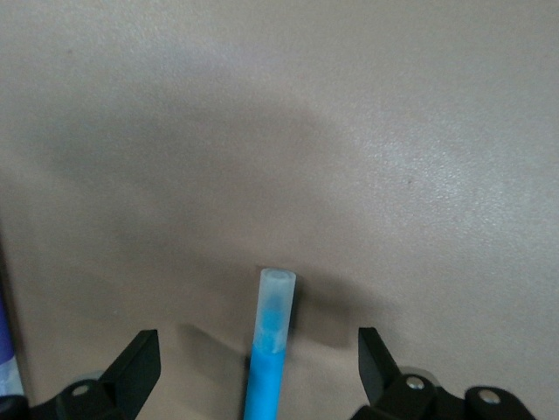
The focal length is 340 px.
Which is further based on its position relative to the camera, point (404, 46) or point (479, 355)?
point (479, 355)

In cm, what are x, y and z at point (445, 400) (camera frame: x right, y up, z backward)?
(5.0, -5.7, -10.2)

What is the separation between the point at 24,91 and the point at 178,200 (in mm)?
78

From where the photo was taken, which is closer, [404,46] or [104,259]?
[404,46]

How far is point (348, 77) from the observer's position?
0.434 ft

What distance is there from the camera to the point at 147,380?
13.5 centimetres

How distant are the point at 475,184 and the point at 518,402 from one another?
3.11 inches

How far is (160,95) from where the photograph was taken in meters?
0.137

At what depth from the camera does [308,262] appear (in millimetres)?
147

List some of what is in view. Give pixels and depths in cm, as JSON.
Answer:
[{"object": "greyish cap", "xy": [270, 345], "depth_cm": 14.0}]

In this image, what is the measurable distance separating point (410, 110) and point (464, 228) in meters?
0.054

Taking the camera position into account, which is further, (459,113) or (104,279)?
(104,279)

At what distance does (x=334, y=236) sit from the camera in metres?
0.144

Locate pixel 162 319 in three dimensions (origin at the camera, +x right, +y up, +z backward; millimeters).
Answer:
(-55, -50, -155)

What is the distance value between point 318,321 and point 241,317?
3.5 centimetres

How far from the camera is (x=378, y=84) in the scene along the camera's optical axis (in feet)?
0.434

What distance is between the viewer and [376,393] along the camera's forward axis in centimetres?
12.0

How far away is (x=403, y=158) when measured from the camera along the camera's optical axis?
0.137 metres
